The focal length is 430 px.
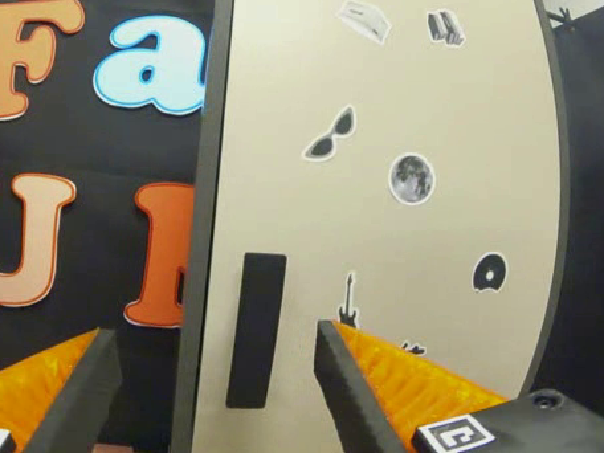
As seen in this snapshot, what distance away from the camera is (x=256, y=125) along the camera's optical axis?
30.3cm

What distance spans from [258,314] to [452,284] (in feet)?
0.56

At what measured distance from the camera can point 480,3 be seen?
0.36 meters

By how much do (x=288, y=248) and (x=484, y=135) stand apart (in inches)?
8.37

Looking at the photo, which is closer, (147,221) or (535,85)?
(535,85)

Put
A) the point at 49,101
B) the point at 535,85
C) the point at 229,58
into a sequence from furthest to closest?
the point at 49,101 > the point at 535,85 > the point at 229,58

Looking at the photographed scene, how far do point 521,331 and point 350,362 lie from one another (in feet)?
1.12

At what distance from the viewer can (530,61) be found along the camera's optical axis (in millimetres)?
377

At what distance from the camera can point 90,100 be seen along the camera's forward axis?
2.186 feet

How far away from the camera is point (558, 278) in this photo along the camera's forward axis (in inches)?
15.47

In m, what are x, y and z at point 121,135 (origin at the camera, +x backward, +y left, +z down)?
(-0.681, 0.318, -0.176)

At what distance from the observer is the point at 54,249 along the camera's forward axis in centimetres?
65.5

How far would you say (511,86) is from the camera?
0.37 metres

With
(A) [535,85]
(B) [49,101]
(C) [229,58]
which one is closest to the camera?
(C) [229,58]

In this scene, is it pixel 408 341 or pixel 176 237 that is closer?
pixel 408 341

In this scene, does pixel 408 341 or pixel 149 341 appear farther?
pixel 149 341

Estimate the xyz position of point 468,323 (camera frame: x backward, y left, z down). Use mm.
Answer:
(-369, -157, 108)

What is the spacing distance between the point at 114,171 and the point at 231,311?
49.1cm

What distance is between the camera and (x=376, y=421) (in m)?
0.10

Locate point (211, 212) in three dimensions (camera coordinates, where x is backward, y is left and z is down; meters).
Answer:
(-0.304, 0.066, -0.011)

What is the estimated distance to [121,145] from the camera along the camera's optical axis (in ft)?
2.23

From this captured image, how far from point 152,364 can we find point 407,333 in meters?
0.56

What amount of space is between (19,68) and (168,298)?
1.890 feet
